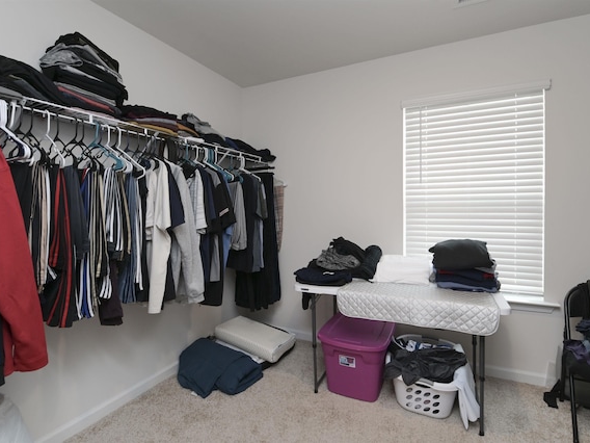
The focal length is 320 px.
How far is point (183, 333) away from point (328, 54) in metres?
2.49

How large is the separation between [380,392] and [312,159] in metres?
1.92

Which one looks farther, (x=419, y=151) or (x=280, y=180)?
(x=280, y=180)

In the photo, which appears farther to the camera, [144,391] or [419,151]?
[419,151]

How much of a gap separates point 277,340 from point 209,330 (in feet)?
2.09

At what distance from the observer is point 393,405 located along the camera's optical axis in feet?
6.62

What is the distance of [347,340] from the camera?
2.10m

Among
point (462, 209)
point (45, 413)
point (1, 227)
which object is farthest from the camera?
point (462, 209)

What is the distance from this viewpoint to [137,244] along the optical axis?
5.37 ft

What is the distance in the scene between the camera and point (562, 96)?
6.98ft

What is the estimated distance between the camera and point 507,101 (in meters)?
2.29

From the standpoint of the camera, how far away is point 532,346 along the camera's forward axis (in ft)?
7.39

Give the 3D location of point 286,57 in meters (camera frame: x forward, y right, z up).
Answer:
(2.56, -0.07, 1.32)

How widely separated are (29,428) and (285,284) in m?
2.01

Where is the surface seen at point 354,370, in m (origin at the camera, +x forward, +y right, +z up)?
(2.07, 0.38, -0.97)

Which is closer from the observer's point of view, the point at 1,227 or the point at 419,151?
the point at 1,227

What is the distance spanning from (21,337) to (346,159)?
7.78 ft

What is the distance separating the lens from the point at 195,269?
73.3 inches

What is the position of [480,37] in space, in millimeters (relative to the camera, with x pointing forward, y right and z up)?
(2308, 1325, 1313)

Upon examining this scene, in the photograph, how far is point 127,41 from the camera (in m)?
2.04

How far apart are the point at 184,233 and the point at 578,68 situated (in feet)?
8.81

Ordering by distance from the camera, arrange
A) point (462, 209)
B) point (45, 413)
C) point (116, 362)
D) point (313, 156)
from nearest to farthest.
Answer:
point (45, 413) → point (116, 362) → point (462, 209) → point (313, 156)

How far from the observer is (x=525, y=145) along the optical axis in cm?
225
